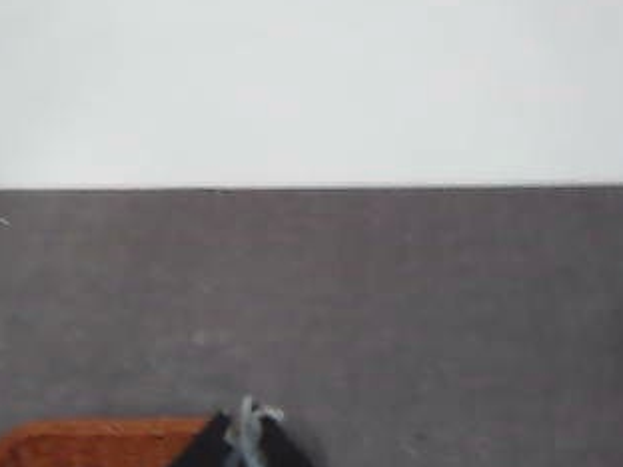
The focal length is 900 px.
Operator: how far away is pixel x=390, y=200 from the camera in this shot
A rough figure will do.
Robot: around 828 mm
Operator: closest to cam between pixel x=318, y=458 and pixel x=580, y=162?
Robot: pixel x=318, y=458
Operator: What's the depth of pixel x=12, y=86 in this frame? A rough figure will do.
Robot: around 781 mm
